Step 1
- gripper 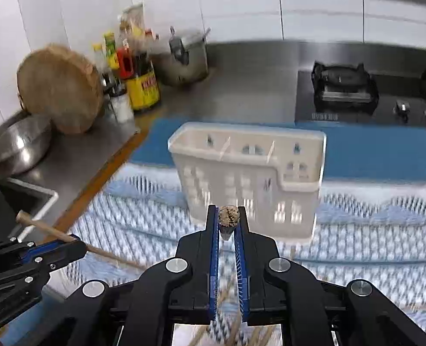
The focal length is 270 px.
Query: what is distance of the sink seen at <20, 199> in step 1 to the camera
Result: 56.9 cm
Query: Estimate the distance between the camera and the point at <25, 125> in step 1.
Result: 78.0 cm
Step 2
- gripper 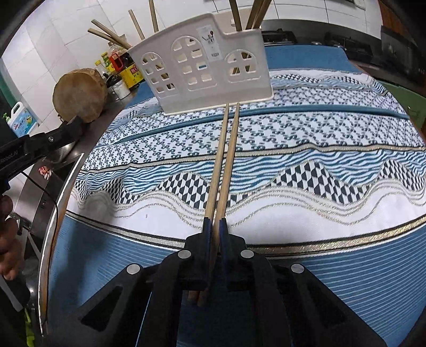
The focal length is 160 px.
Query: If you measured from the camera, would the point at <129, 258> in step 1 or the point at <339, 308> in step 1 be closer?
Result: the point at <339, 308> in step 1
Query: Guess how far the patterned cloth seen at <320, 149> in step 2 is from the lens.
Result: 14.2 cm
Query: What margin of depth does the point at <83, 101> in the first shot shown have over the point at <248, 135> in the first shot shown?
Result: 35.9 cm
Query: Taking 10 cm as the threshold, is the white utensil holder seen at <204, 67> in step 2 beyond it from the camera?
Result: yes
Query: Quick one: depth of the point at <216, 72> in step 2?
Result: 18.5 cm
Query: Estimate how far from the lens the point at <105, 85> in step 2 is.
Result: 50.7 cm
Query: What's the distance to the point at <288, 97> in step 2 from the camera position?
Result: 19.7 cm
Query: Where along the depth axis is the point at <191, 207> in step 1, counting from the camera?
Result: 40.8 cm
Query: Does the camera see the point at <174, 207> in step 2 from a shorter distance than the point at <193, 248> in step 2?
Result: no
